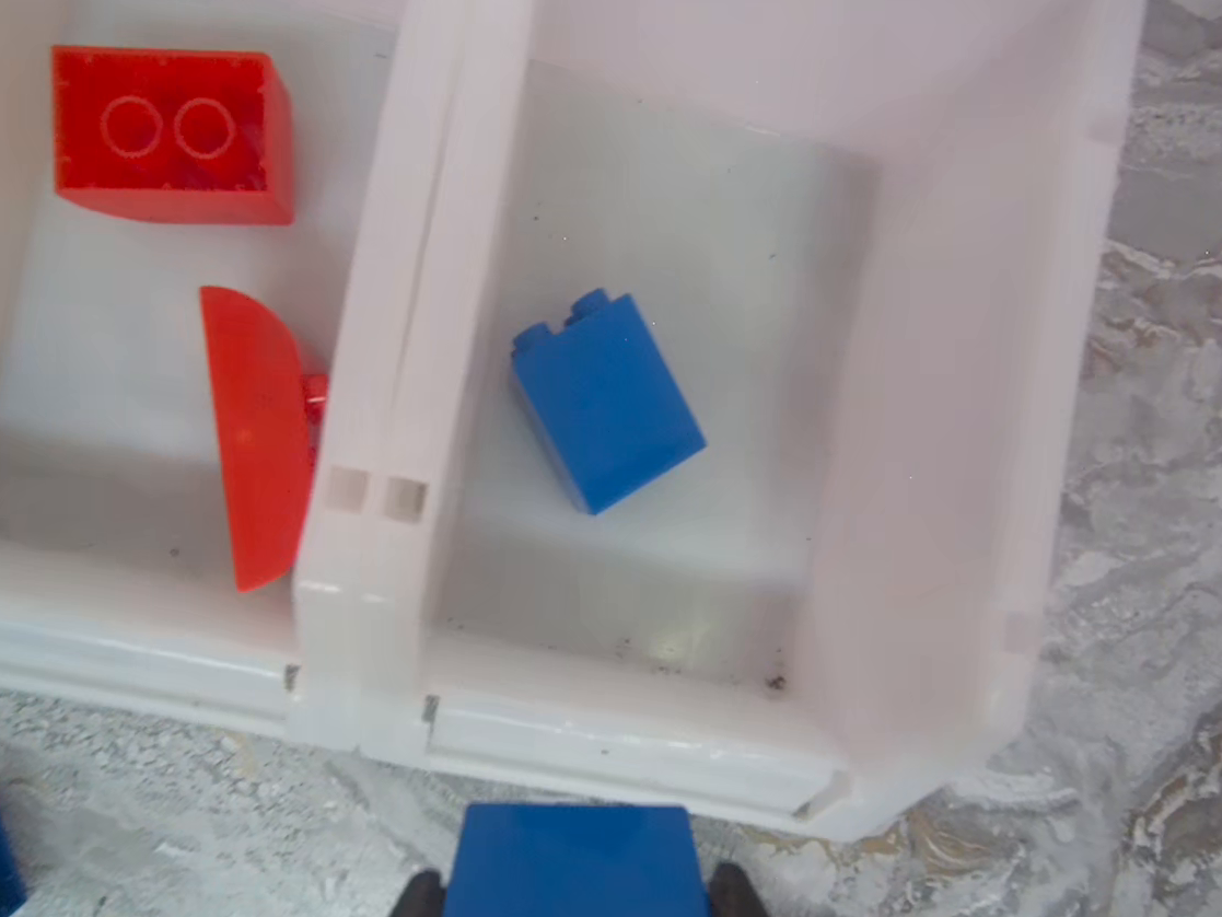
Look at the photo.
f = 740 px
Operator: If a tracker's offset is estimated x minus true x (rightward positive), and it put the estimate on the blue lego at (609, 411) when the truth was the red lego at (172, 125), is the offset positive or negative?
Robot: Positive.
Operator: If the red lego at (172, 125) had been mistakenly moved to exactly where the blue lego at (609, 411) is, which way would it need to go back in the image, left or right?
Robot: Left.
